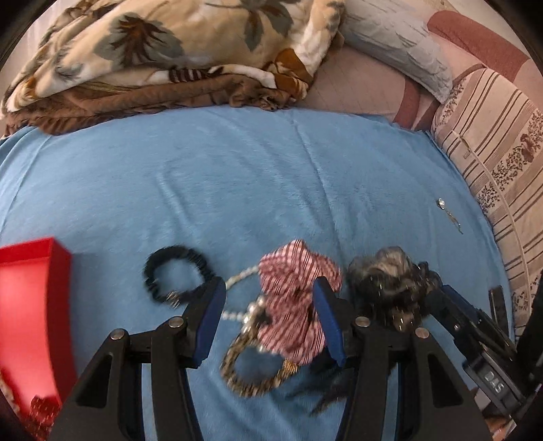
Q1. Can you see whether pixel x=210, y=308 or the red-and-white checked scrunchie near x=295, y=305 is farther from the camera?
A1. The red-and-white checked scrunchie near x=295, y=305, I'd say.

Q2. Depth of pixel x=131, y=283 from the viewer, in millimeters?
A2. Pixel x=131, y=283 sits about 143mm away.

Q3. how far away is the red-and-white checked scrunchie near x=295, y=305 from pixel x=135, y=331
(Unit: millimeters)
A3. roughly 127mm

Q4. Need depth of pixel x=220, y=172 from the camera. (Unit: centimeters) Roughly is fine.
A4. About 22cm.

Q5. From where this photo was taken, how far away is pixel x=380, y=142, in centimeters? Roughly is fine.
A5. I'd estimate 33cm.

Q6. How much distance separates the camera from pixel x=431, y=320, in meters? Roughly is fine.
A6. About 0.17m.

